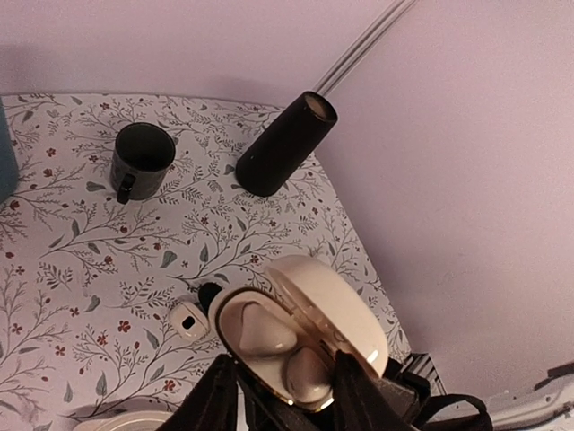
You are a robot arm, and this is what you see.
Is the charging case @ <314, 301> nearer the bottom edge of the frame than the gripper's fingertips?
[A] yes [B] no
B
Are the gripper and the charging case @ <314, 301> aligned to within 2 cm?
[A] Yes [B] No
B
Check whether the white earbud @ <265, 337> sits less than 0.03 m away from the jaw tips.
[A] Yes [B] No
A
